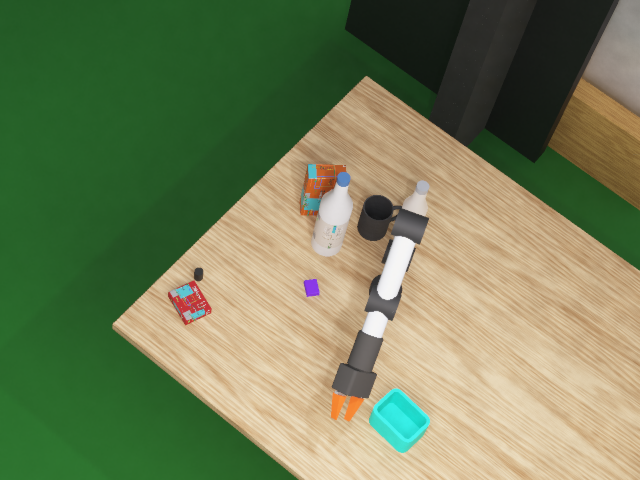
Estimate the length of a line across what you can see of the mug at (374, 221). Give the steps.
True size ≈ 11.3 cm
Opposite edges: (366, 238), (386, 197)
Size in the image = √((386 − 366)² + (238 − 197)²) = 46 px
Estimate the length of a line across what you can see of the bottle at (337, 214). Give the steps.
True size ≈ 7.2 cm
Opposite edges: (319, 210), (349, 217)
Size in the image = √((349 − 319)² + (217 − 210)²) = 31 px
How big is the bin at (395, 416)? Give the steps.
True size ≈ 12.7 cm
Opposite edges: (380, 401), (418, 439)
Size in the image = √((418 − 380)² + (439 − 401)²) = 54 px
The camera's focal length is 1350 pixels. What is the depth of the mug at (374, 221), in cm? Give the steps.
Depth = focal length × true size ÷ size in the image = 1350 × 11.3 ÷ 46 = 331.6 cm
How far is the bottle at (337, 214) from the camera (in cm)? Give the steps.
Depth = focal length × true size ÷ size in the image = 1350 × 7.2 ÷ 31 = 313.5 cm
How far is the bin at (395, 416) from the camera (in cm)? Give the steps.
Depth = focal length × true size ÷ size in the image = 1350 × 12.7 ÷ 54 = 317.5 cm
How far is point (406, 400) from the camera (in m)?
3.044
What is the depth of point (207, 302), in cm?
314.6
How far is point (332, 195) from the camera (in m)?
3.091
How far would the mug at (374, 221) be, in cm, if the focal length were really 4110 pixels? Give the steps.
Depth = focal length × true size ÷ size in the image = 4110 × 11.3 ÷ 46 = 1009.6 cm
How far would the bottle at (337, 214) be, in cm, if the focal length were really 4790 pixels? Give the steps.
Depth = focal length × true size ÷ size in the image = 4790 × 7.2 ÷ 31 = 1112.5 cm
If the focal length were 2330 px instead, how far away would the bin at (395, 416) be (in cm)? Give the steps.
Depth = focal length × true size ÷ size in the image = 2330 × 12.7 ÷ 54 = 548.0 cm
